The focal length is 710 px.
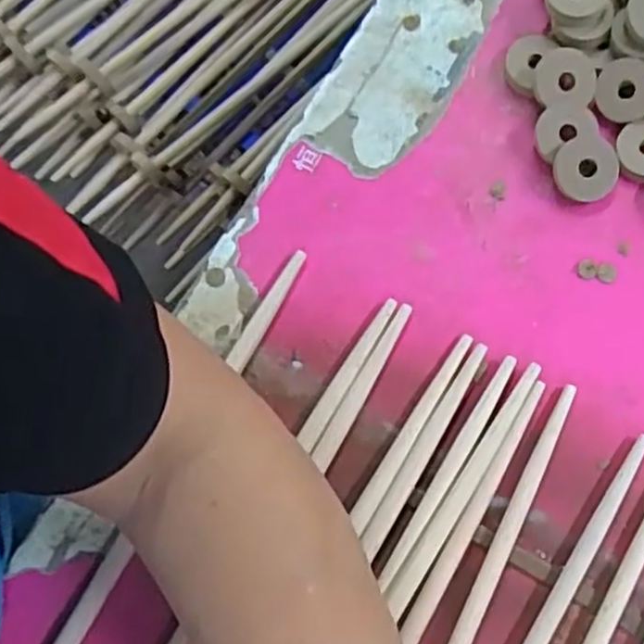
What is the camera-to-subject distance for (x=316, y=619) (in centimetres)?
28.8

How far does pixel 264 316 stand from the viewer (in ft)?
1.310

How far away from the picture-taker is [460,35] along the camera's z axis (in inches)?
16.43

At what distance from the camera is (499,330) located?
0.372 meters

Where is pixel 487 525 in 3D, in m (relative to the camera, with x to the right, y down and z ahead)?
(0.085, 0.104, 0.346)

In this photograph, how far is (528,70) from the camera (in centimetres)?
39.2

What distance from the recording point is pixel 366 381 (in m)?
0.376

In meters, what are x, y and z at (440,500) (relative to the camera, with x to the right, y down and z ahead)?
(0.062, 0.091, 0.352)

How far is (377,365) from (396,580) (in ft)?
0.355

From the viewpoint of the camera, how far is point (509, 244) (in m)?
0.384

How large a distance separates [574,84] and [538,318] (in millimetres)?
135

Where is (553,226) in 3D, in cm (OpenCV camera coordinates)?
(13.1, -5.3, 37.8)

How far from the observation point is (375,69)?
0.424 metres

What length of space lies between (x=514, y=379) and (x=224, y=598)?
168 millimetres

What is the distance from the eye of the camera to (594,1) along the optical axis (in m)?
0.379

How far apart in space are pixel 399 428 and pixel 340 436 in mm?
30
